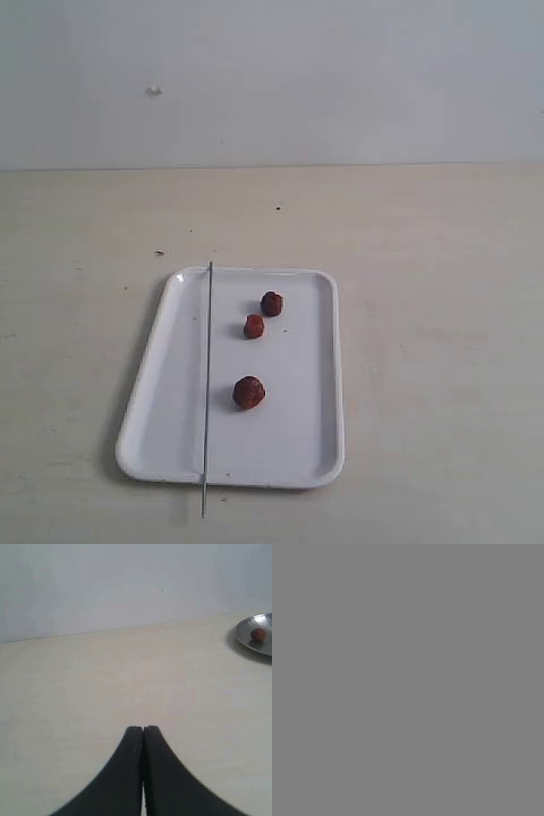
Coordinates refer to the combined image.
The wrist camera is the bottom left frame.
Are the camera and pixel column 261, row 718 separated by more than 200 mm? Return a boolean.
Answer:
true
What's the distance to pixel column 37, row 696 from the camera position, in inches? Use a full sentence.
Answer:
The distance from the camera to pixel column 37, row 696 is 18.5 in.
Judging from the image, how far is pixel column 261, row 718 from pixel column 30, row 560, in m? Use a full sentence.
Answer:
Between pixel column 261, row 718 and pixel column 30, row 560, the distance is 0.529 m.
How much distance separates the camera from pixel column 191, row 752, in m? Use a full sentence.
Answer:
The camera is separated from pixel column 191, row 752 by 0.347 m.
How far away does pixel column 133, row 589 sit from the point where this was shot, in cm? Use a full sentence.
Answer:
In this image, the depth of pixel column 133, row 589 is roughly 63.1 cm.
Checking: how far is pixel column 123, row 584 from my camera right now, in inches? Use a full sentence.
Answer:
The depth of pixel column 123, row 584 is 24.5 in.
